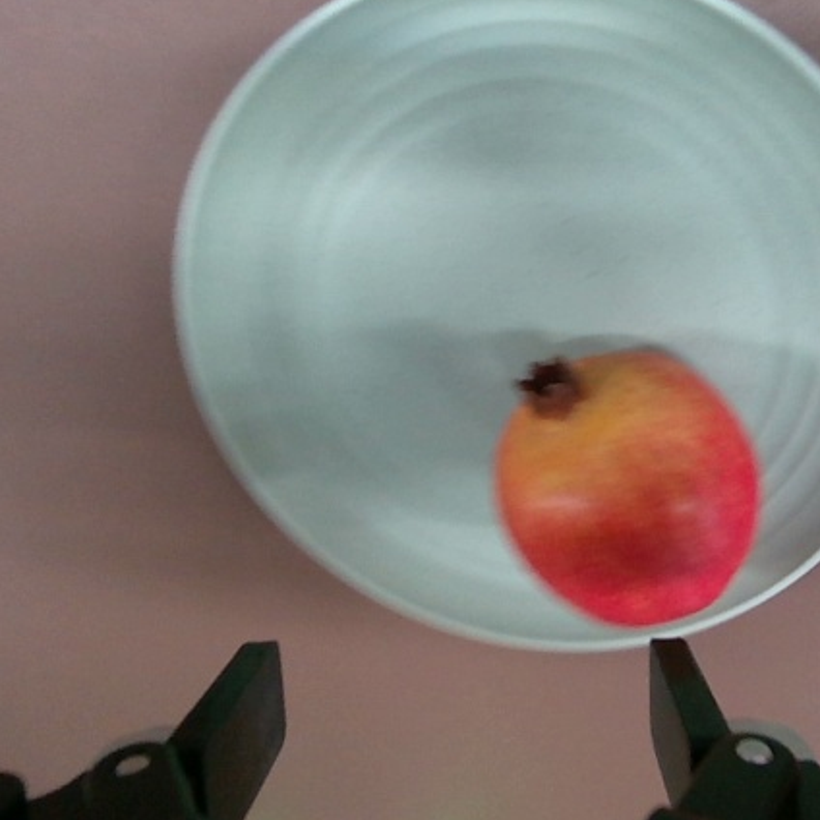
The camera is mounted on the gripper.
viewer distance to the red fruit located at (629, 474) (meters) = 0.197
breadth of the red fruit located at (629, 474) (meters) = 0.073
